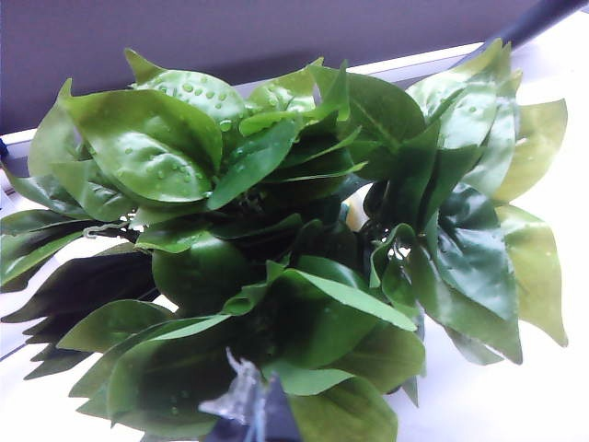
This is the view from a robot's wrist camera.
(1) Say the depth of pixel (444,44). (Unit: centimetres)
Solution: 65.8
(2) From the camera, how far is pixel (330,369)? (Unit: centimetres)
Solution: 15.5
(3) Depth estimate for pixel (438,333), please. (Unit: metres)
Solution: 0.400
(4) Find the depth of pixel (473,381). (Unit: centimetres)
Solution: 37.1
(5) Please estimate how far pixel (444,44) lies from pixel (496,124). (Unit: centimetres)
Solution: 54.6
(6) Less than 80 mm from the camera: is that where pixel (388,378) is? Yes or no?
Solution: no
